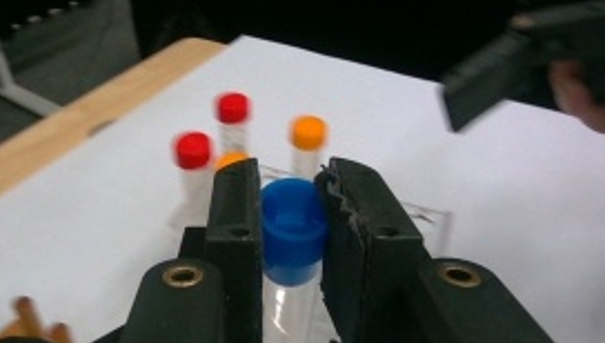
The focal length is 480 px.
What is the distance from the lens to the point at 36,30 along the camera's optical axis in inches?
86.57

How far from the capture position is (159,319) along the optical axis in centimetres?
5.8

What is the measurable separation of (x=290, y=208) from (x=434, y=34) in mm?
1036

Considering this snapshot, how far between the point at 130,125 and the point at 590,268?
420 mm

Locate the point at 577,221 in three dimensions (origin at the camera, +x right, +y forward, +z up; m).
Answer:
(0.217, 0.410, -0.040)

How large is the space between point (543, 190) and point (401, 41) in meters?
0.734

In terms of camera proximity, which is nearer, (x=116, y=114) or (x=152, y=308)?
(x=152, y=308)

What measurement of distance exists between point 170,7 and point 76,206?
1.272 metres

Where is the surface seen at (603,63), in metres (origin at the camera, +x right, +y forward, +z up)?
(0.115, 0.202, 0.042)

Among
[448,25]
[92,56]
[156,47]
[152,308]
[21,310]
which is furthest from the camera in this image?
[92,56]

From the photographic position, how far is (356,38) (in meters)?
1.185

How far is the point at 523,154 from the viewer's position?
0.479 m

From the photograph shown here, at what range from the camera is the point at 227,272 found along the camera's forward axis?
0.236 feet

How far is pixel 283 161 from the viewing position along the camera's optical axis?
45.5 centimetres

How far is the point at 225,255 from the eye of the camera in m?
0.071

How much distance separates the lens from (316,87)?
0.563m

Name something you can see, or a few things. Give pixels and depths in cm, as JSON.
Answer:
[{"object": "blue cap", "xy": [290, 252], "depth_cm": 8.8}]

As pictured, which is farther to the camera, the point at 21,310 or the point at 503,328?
the point at 21,310
